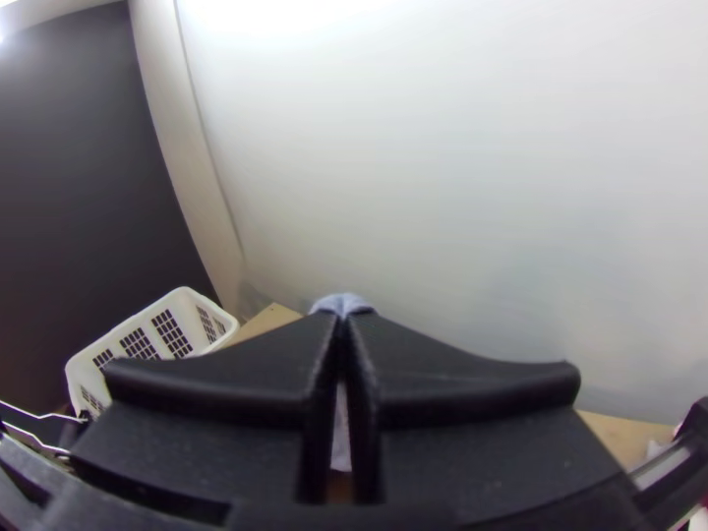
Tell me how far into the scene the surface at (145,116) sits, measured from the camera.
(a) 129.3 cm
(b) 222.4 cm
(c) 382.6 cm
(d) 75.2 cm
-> a
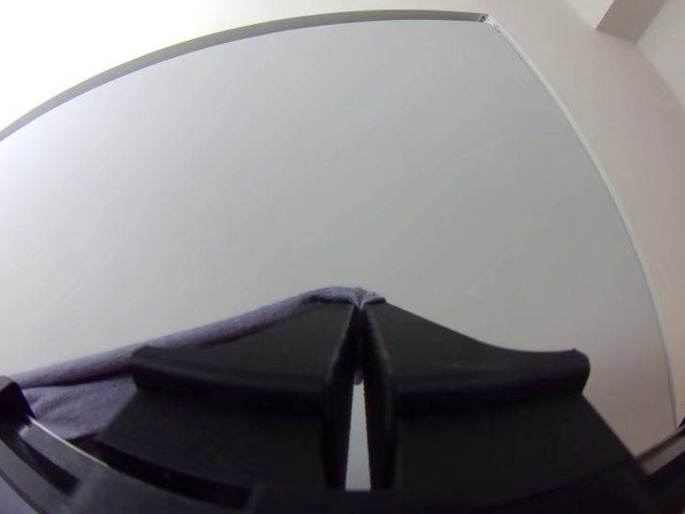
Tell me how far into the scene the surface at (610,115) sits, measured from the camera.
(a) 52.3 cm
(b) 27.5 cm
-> a
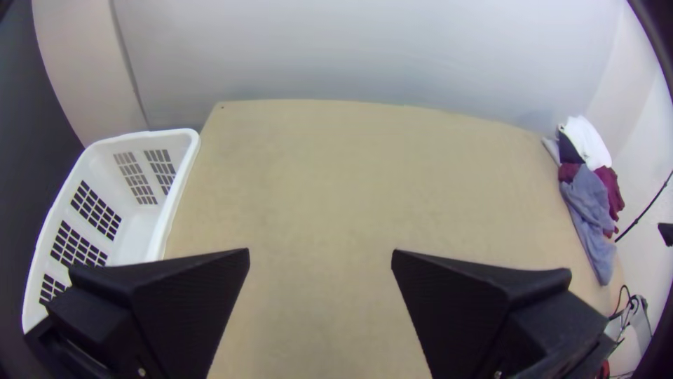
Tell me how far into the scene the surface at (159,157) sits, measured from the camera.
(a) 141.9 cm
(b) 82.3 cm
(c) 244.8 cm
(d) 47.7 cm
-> d
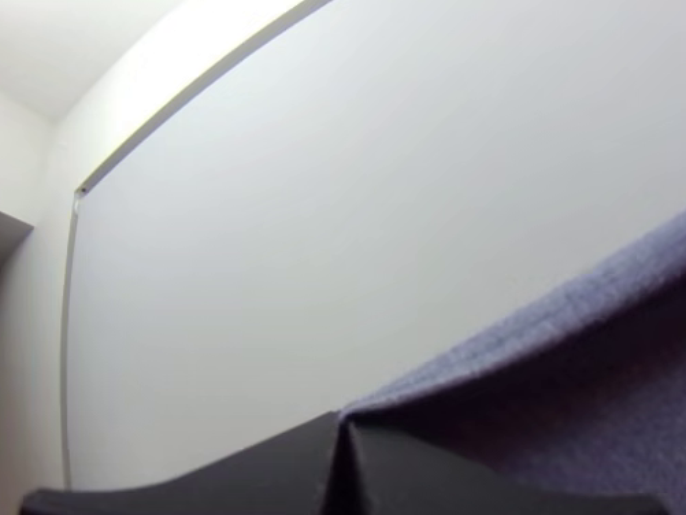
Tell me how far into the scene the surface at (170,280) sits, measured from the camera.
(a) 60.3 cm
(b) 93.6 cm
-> a
